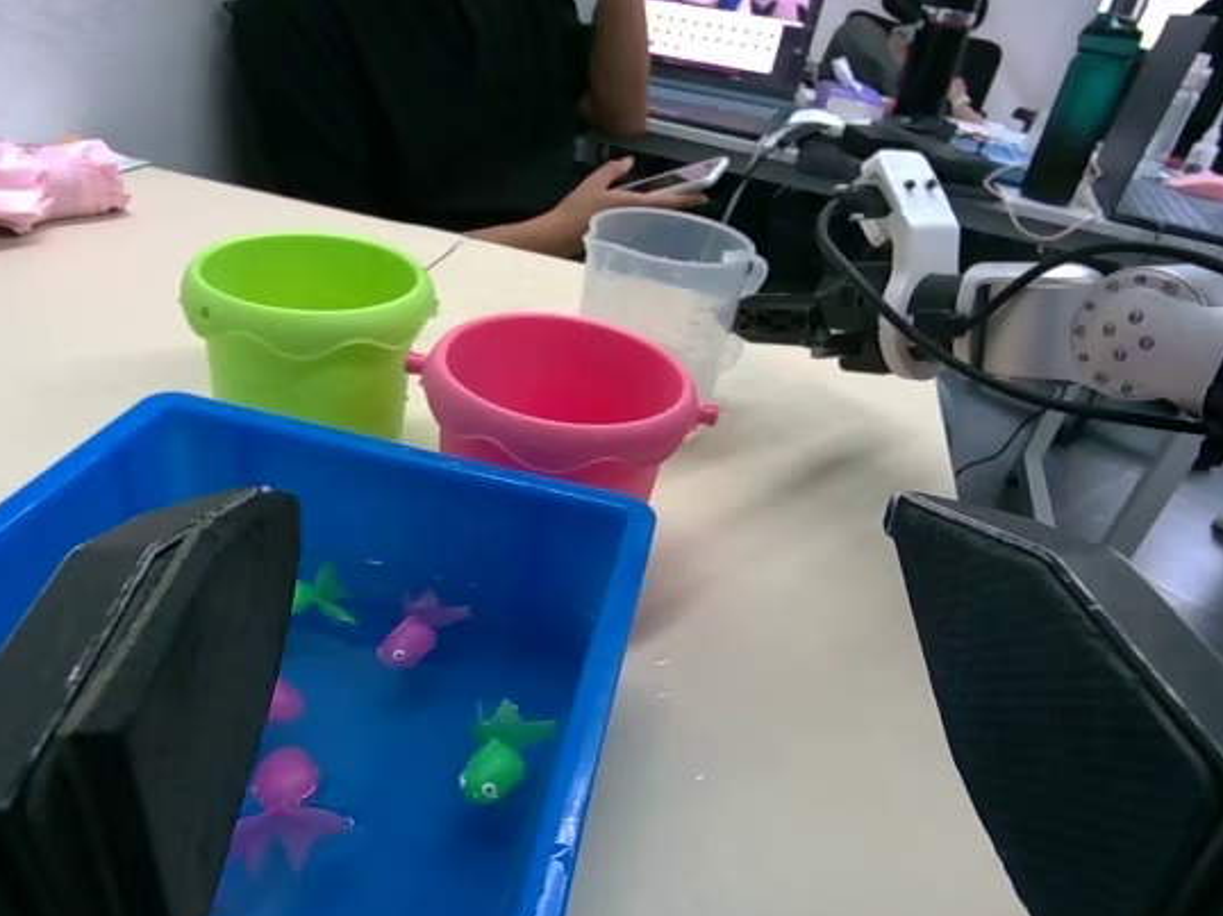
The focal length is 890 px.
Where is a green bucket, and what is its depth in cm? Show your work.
Pixel: (287, 351)
Endpoints: (183, 292), (408, 348)
Size in pixels = √((408 - 183)² + (348 - 292)²) = 232 px
Physical size ≈ 9.7 cm
Depth = focal length × physical size / size in pixels = 890 × 9.7 / 232 = 37.2 cm
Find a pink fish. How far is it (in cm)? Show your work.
Pixel: (408, 642)
Endpoints: (380, 660), (439, 603)
Size in pixels = √((439 - 380)² + (660 - 603)²) = 82 px
Physical size ≈ 3.0 cm
Depth = focal length × physical size / size in pixels = 890 × 3.0 / 82 = 32.6 cm
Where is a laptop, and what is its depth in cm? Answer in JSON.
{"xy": [733, 17], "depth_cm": 133.7}
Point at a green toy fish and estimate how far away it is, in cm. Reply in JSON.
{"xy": [494, 771], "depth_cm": 25.5}
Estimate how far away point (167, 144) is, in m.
0.879
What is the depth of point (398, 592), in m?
0.326
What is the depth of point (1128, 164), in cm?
107.4
